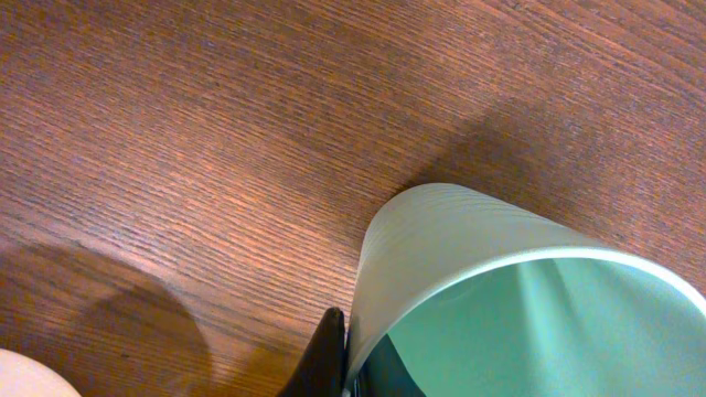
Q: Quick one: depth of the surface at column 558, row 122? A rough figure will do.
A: 15 cm.
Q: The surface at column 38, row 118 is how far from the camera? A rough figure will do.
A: 13 cm.
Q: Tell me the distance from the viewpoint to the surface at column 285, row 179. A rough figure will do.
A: 14 cm.
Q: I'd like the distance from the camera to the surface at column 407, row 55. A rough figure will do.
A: 14 cm.
